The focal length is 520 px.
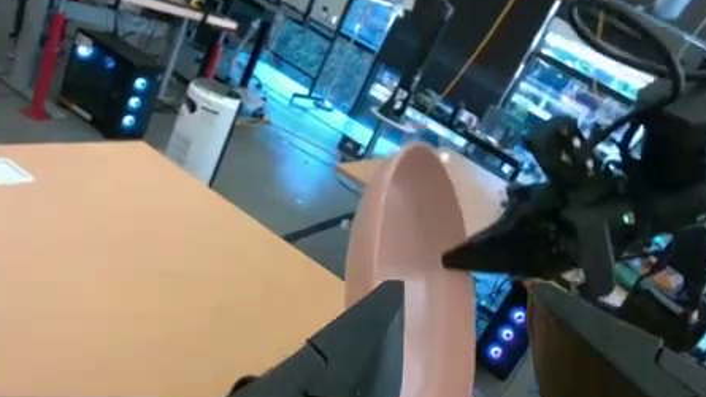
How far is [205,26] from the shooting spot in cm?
394.2

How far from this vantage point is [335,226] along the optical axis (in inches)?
133.85

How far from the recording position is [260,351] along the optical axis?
0.864 meters

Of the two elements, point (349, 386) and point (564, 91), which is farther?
point (564, 91)

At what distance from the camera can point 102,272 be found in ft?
2.928

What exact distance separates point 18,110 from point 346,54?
253.9 centimetres

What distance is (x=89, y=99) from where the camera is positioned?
11.000 ft

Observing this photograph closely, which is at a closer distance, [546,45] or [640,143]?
[640,143]

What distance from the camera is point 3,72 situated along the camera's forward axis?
347.0cm

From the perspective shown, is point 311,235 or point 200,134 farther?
point 311,235

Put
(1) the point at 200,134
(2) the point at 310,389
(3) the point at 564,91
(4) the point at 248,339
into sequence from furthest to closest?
1. (3) the point at 564,91
2. (1) the point at 200,134
3. (4) the point at 248,339
4. (2) the point at 310,389

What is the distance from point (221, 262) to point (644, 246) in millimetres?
851

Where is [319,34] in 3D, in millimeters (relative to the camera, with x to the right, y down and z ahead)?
(-286, -1491, 4796)

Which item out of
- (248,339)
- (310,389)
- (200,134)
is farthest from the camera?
(200,134)

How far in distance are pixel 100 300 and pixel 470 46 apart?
4018 mm

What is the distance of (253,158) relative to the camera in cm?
386.4

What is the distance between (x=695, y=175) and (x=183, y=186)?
1.163 metres

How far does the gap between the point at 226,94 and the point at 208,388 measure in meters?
1.137

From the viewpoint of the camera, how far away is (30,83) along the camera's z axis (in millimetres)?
3408

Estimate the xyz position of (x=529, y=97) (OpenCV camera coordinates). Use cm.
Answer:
(147.1, -84.0, 416.2)

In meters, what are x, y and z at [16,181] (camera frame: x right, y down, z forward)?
(-0.616, -0.029, 1.029)

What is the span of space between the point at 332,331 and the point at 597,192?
1.115 feet

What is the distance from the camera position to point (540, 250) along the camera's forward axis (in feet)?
1.217
